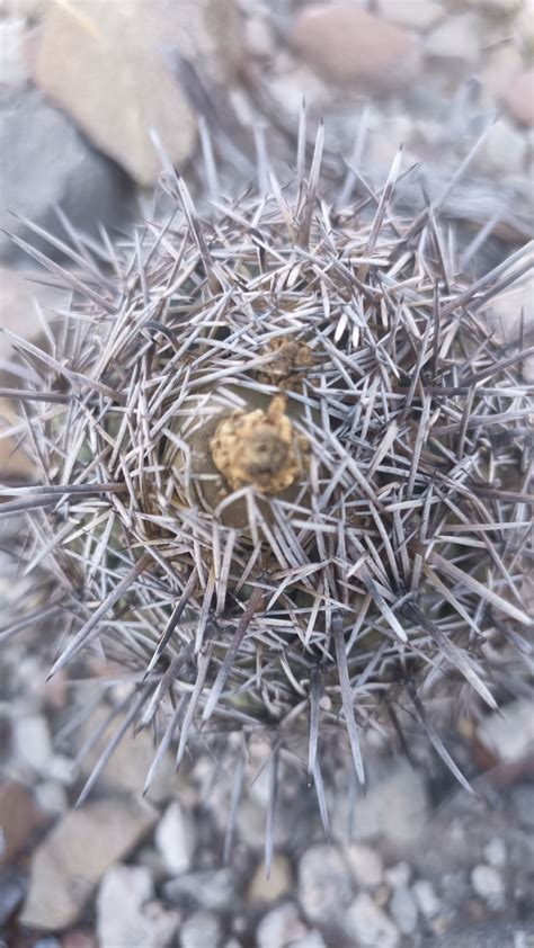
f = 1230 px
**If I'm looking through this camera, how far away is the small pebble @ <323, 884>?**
Approximately 24.4 cm.

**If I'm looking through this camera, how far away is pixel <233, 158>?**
Approximately 30.0 cm.

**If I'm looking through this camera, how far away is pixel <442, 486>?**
Approximately 18.5 cm.

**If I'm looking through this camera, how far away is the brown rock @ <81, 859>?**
Approximately 24.8 cm.

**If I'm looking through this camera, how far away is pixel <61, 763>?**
Approximately 26.1 cm.

